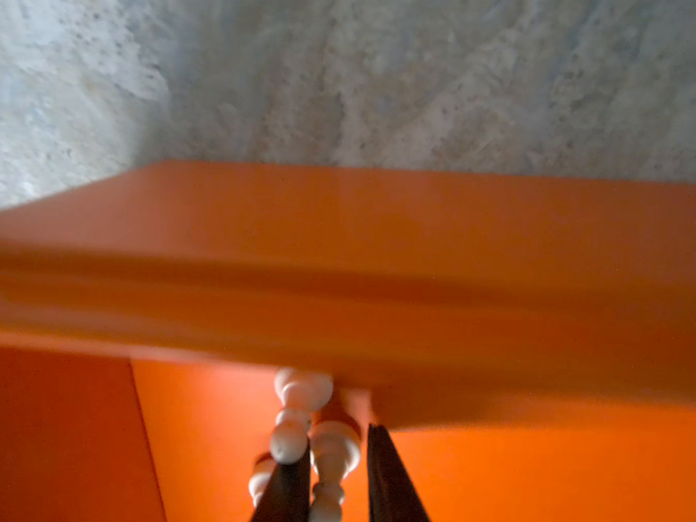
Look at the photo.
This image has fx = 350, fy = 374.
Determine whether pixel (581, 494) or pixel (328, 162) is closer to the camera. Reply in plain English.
That would be pixel (328, 162).
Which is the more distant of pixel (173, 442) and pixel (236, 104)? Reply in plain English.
Looks like pixel (173, 442).
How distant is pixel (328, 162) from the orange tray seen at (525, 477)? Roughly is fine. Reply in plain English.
Looks like 102mm.
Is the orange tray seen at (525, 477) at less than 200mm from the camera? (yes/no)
yes
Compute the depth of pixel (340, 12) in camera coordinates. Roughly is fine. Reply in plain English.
The camera is 68mm from pixel (340, 12).
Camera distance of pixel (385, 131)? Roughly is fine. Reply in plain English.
75mm.
